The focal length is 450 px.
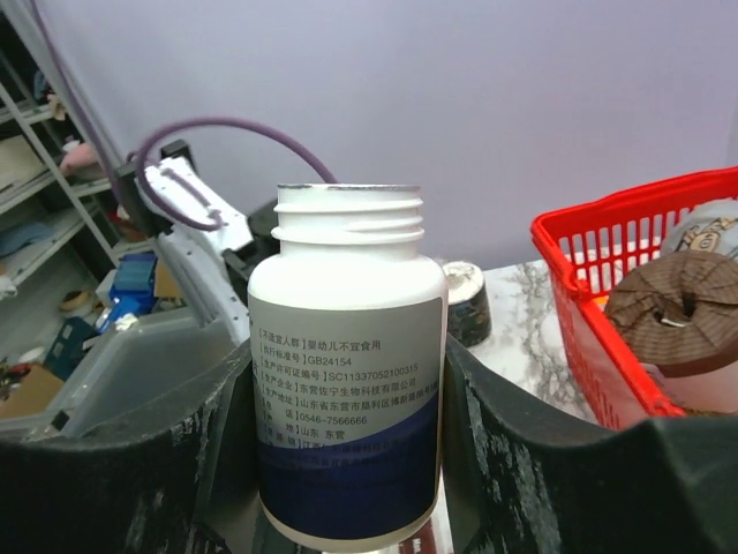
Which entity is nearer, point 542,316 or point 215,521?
point 215,521

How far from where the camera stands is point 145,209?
0.57 metres

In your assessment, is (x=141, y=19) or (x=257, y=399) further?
(x=141, y=19)

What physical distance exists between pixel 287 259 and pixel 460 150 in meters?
0.74

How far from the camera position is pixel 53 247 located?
2164 mm

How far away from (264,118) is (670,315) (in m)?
0.66

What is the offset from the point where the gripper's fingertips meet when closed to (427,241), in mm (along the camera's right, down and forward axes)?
(115, -94, 747)

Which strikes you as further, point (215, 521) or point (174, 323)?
point (174, 323)

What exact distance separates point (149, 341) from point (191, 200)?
602 mm

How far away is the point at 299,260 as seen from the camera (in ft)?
0.34

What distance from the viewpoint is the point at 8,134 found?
2.09 metres

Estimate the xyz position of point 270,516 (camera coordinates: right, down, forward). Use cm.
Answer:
(-2.6, 6.0, 11.4)

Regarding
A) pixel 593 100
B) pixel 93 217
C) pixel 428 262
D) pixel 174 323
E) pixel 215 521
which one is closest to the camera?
pixel 215 521

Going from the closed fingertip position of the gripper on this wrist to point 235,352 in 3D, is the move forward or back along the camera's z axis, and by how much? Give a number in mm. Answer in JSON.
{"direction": "back", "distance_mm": 27}

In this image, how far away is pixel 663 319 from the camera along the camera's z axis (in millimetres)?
378

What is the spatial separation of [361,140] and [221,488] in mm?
749

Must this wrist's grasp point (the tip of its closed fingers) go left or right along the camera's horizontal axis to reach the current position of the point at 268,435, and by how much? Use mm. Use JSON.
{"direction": "left", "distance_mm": 19}

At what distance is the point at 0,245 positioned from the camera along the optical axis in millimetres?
2137

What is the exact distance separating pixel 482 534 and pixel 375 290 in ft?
0.17

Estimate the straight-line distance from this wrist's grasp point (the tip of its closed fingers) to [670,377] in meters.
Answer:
0.34

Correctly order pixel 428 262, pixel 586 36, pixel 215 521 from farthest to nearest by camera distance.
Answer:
pixel 586 36
pixel 428 262
pixel 215 521

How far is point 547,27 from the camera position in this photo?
677 mm

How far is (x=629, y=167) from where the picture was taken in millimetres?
797

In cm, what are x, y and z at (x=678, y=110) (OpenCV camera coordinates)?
(50.6, -27.9, 73.9)

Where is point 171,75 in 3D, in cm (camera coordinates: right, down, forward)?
(-32.8, -33.3, 73.3)

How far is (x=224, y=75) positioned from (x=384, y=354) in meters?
0.76

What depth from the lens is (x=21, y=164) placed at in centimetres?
209.5
